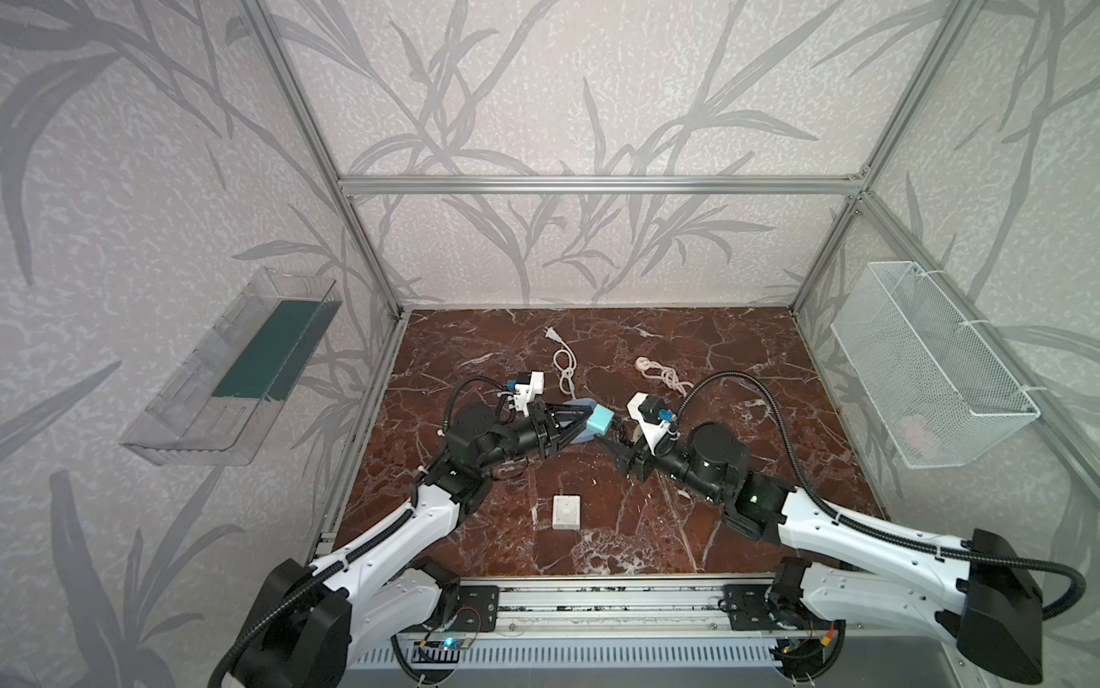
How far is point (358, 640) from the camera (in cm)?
48.0
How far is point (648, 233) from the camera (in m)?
1.099
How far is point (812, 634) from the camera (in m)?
0.727
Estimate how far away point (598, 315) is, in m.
1.229
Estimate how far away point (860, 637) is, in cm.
72.6
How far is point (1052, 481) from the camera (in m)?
0.613
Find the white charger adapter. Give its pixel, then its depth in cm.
(566, 515), 83.5 cm
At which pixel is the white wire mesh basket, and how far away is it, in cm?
(948, 415), 63.2 cm
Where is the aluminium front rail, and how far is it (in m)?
(717, 604), 0.737 m
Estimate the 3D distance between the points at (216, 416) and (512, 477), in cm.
52.1
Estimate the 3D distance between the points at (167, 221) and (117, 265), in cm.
10.1
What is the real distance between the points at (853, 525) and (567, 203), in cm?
85.0
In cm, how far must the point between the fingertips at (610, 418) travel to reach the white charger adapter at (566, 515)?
25.7
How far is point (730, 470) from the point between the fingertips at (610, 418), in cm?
22.3
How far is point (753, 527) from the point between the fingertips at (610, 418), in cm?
26.4
